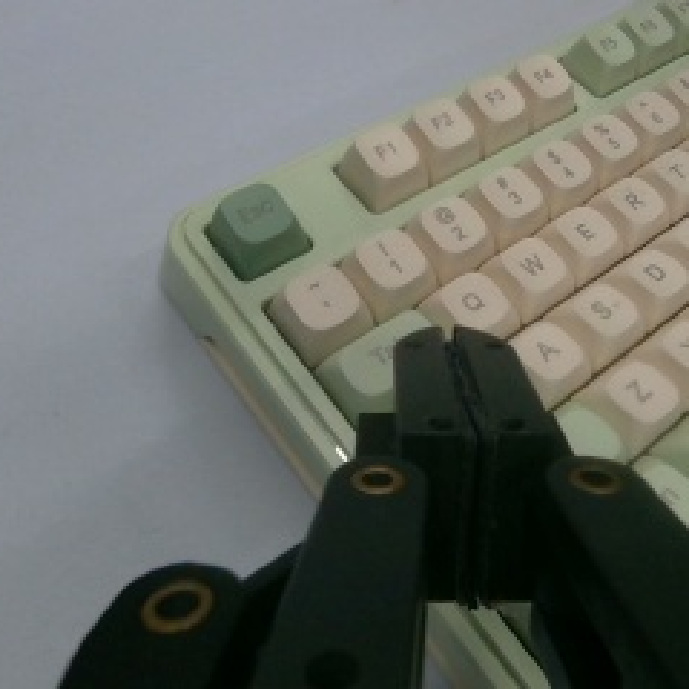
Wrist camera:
Between the green Esc key located at (256, 236) and the keyboard located at (615, 208), how far is it? No need to be exact.
About 0.09 meters
Planning a pinch grasp on the green Esc key located at (256, 236): how wide is it? No need to be exact.
About 0.02 meters
